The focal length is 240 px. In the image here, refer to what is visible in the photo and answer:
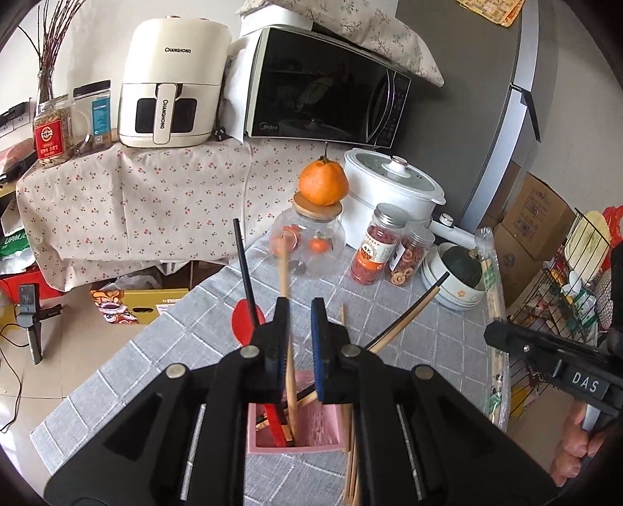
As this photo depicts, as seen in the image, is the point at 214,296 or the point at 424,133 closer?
the point at 214,296

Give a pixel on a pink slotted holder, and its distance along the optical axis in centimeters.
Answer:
(295,440), 18.5 centimeters

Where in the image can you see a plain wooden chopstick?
[290, 385]

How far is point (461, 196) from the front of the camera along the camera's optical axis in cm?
64.2

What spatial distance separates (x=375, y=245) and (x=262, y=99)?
34.3cm

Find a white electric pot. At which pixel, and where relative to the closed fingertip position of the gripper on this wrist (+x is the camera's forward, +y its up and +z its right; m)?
[389, 191], offset (0.267, 0.131, 0.157)

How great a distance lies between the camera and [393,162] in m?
0.46

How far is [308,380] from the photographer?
0.644ft

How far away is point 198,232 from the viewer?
1.740 ft

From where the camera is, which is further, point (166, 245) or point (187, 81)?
point (166, 245)

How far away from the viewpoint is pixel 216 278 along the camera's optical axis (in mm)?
376

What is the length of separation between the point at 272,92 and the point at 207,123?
6.36 inches

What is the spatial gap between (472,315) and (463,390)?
197 millimetres

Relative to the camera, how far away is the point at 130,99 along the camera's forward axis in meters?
0.32

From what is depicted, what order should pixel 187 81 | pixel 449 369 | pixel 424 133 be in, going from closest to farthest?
pixel 449 369 → pixel 187 81 → pixel 424 133

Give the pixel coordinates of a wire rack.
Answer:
(564, 292)

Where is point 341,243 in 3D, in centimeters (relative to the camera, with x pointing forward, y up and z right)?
(47.4, 0.4, 8.1)

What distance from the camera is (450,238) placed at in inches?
18.96

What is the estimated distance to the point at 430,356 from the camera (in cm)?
32.4

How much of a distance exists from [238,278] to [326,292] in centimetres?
15.1

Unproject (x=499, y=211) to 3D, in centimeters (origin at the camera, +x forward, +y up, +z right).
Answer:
(84.0, 16.3, 94.4)
